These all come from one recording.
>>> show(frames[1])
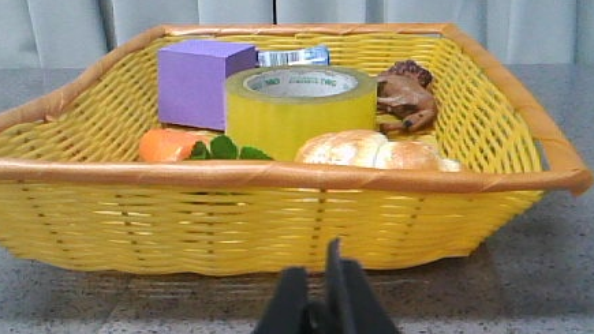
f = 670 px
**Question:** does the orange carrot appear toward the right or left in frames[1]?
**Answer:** left

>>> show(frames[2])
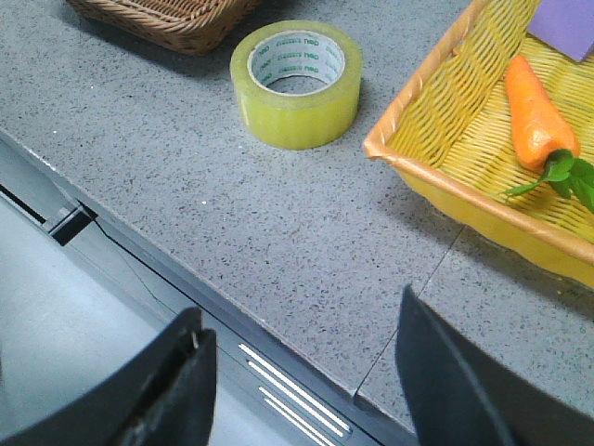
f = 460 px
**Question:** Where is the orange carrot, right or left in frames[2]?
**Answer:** right

